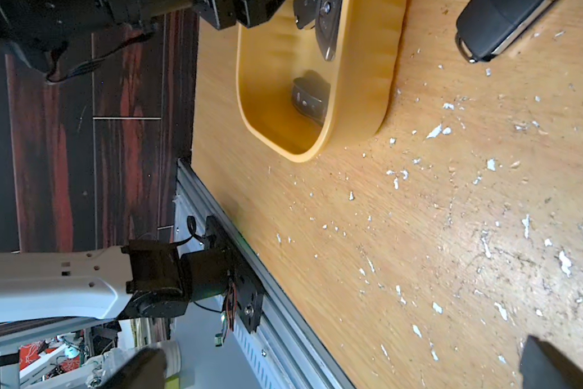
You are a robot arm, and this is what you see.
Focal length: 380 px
Query: lateral delta fingertips to the storage box at (x=391, y=8)
Answer in centimetres.
Result: Right: 3.7 cm.
Query: in my own camera frame should I move up or down so I'm pointing straight at the storage box at (x=391, y=8)
Result: Up.
